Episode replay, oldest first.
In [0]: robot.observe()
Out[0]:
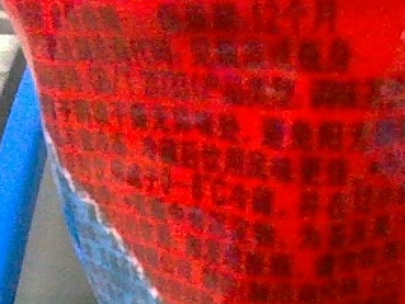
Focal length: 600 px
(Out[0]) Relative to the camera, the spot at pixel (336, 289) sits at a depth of 5.4 centimeters.
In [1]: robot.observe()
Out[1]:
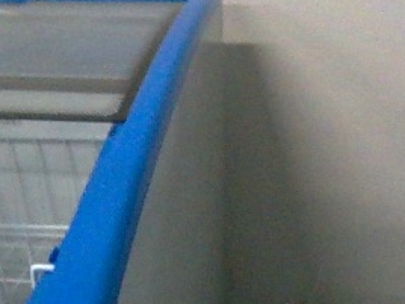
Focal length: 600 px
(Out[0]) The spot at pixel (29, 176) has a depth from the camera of 40.6 centimeters.
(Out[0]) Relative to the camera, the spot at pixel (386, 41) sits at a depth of 5.0 centimeters.
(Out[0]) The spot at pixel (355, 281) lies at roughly 5.5 centimeters from the camera.
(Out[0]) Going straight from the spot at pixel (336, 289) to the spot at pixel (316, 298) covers 0.2 centimeters.
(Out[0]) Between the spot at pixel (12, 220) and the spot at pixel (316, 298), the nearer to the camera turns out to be the spot at pixel (316, 298).
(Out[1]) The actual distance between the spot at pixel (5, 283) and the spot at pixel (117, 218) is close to 49.8 centimeters.
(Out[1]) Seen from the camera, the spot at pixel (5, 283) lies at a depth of 76.2 centimeters.
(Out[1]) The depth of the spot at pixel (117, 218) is 32.7 centimeters.
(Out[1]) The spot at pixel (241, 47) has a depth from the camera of 78.1 centimeters.
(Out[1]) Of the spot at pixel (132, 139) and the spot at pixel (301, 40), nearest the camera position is the spot at pixel (132, 139).
